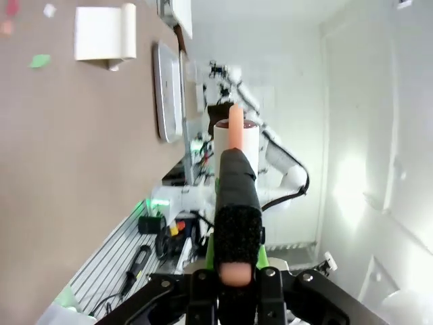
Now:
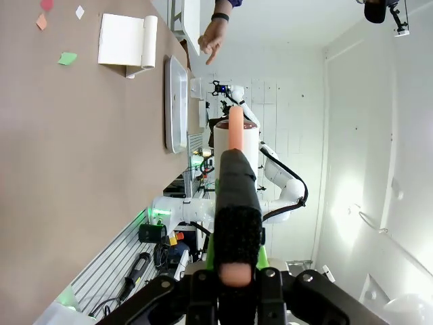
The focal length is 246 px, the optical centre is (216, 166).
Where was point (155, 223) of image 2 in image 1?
[155, 214]
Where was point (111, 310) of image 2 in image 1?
[112, 308]
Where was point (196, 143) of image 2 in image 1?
[195, 128]
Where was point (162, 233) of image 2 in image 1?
[162, 224]
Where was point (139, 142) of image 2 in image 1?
[129, 136]
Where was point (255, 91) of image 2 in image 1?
[253, 72]
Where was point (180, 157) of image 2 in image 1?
[177, 146]
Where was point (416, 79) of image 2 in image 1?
[416, 58]
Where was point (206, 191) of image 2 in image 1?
[207, 176]
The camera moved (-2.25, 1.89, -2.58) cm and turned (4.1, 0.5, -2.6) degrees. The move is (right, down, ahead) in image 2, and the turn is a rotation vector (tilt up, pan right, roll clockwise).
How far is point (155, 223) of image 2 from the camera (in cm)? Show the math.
Match in image 1: (155, 214)
Lens distortion: small
With the camera's turn undone = (155, 214) rotated by (-4.1, -0.5, 2.6) degrees = (149, 230)
Shift in y = 230 - 223 = 7 px, too small to triangulate
Estimated depth ≈ 106.2 cm
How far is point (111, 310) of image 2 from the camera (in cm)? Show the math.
Match in image 1: (112, 308)
Lens distortion: too large to triangulate
Estimated depth ≈ 63.9 cm
